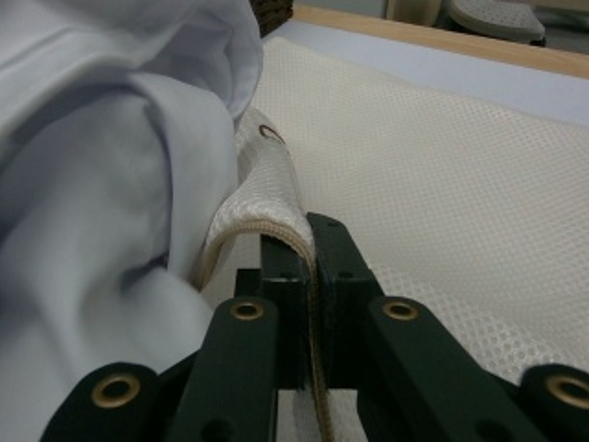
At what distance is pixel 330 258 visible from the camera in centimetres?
8.6

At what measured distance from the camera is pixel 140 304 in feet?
0.34

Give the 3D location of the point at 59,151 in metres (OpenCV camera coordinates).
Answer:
(-0.055, -0.016, 0.090)

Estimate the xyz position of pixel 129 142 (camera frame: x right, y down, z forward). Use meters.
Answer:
(-0.043, -0.020, 0.102)

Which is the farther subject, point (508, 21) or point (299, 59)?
point (508, 21)

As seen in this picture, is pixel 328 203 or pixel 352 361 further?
pixel 328 203

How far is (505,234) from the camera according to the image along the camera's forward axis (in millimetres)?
215

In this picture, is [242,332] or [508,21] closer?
[242,332]

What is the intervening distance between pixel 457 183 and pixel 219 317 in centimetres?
20.9

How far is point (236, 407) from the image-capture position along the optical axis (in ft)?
0.16

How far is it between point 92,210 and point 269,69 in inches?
11.05

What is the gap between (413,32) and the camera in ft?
1.41

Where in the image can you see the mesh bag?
[464, 212]

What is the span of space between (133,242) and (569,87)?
0.34m

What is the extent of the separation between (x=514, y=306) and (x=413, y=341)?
0.487 ft

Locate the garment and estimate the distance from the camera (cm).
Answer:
[41, 185], 8.8 cm

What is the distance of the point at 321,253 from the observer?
8.9cm

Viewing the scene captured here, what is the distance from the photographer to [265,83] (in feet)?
1.07

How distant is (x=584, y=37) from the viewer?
153.9 centimetres
